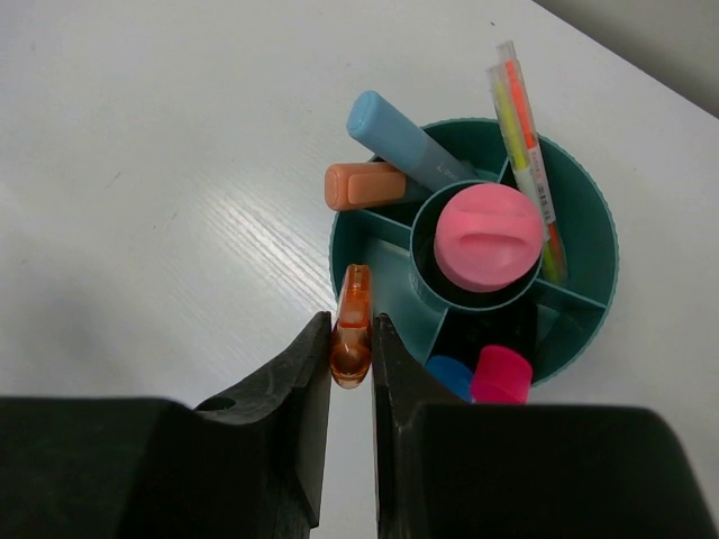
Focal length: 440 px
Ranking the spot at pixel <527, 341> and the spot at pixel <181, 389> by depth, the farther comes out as the spot at pixel <181, 389>.
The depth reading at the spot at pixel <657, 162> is 317 mm.
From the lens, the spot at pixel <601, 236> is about 234 mm away.
